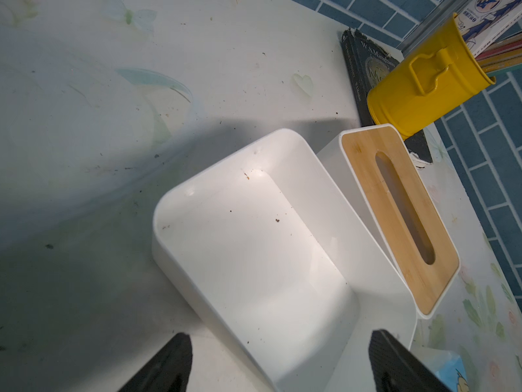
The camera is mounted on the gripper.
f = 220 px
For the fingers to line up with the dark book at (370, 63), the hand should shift 153 mm right.
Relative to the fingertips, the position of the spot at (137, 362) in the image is lower.
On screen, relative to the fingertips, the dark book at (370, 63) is higher.
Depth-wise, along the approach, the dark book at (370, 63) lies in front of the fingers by 380 mm.
